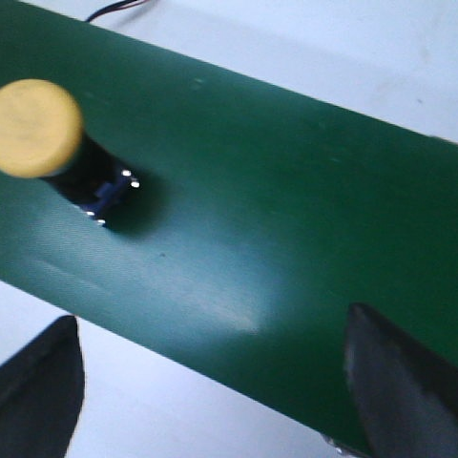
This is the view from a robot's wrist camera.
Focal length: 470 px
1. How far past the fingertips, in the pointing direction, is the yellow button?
6.5 cm.
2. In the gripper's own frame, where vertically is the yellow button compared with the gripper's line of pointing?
4.5 cm up.
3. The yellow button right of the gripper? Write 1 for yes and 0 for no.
0
